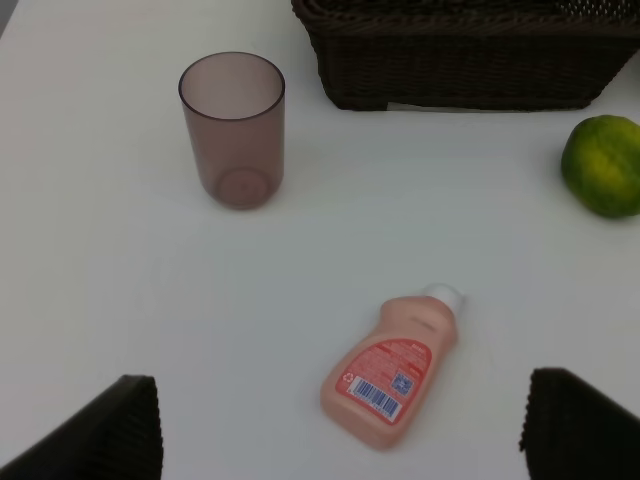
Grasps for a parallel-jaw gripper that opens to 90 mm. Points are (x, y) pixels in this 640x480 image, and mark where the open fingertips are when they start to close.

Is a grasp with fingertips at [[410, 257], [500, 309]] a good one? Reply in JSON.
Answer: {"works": false, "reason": "misses"}

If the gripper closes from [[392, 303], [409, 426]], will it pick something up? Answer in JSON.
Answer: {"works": false, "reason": "finger_hits_object"}

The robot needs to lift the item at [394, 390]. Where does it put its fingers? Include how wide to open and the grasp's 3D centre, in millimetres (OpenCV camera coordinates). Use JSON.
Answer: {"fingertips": [[354, 330], [449, 392]], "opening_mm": 71, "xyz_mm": [49, 75, 391]}

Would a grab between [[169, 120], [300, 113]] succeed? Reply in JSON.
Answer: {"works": true}

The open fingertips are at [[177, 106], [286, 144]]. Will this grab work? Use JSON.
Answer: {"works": true}

